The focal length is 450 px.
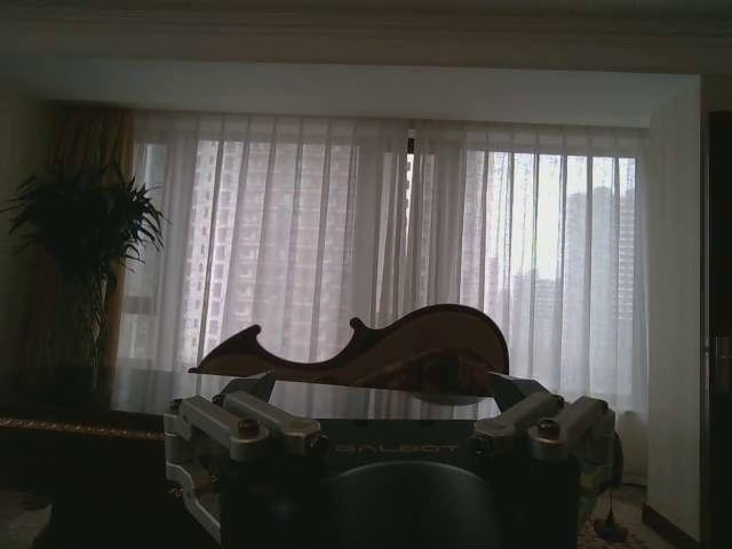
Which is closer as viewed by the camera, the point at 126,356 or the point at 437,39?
the point at 437,39

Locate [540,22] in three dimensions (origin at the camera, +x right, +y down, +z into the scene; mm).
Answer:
(825, -1177, 2046)

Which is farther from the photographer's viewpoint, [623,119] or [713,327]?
[623,119]

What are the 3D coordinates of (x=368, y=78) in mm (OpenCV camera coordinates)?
(39, -1015, 2273)

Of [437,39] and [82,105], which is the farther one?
[82,105]

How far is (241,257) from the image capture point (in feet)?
9.785

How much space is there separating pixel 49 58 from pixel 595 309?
3.395 metres

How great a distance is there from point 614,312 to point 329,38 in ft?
7.607

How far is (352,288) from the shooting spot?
115.18 inches

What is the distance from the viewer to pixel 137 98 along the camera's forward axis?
2744mm

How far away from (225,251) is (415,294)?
1292mm

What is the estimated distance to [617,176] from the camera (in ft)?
9.445

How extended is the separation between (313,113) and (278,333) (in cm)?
142.7

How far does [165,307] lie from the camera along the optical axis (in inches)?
118.51

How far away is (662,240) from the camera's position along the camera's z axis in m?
2.237

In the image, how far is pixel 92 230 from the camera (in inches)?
88.76

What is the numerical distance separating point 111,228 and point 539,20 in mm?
2323

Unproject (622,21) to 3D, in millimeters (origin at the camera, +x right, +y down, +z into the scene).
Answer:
(1186, -1164, 2014)

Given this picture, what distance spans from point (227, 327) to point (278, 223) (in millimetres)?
767

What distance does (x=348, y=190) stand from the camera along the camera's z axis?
9.771 ft

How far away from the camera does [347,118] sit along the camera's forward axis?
301.1 centimetres
